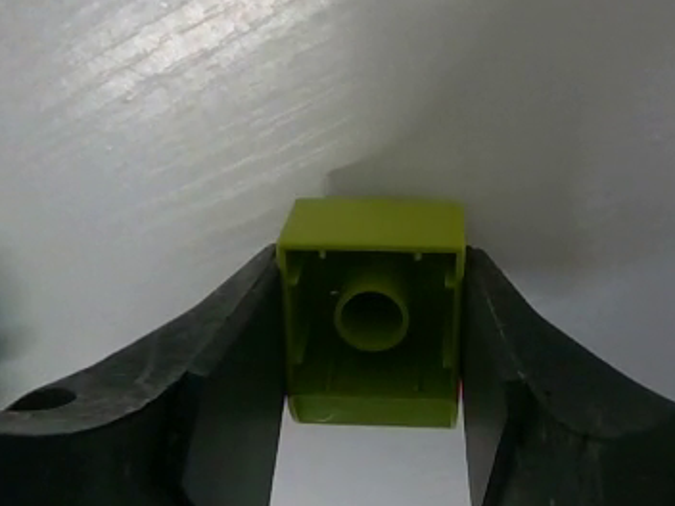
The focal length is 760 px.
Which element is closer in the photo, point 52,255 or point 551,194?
point 551,194

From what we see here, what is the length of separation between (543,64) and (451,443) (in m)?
0.088

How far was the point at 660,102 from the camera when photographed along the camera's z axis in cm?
13.0

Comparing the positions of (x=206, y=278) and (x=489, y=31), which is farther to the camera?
(x=206, y=278)

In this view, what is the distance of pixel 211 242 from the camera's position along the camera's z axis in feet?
0.526

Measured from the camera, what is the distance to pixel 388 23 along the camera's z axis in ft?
0.437

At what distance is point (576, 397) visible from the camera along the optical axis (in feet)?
0.256

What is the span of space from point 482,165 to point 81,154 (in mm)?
81

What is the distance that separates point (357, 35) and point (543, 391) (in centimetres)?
8.0

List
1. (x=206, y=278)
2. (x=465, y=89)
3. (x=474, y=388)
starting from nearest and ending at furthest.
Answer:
(x=474, y=388)
(x=465, y=89)
(x=206, y=278)

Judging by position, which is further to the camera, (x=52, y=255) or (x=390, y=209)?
(x=52, y=255)

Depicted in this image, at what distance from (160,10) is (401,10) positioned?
0.046 metres

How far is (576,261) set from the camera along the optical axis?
14.7 cm

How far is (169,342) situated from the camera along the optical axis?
0.327ft

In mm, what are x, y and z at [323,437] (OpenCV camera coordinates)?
(-3, 42, 178)

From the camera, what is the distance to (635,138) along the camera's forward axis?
13.4cm

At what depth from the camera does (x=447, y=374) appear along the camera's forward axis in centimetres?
14.3

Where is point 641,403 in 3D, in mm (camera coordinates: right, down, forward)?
(31, 15, 75)

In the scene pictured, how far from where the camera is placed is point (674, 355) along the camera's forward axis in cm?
15.3

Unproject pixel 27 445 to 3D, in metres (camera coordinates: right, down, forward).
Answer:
(-0.019, 0.012, 0.050)

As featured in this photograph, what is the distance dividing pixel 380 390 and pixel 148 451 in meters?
0.076

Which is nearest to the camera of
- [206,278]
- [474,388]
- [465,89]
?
[474,388]
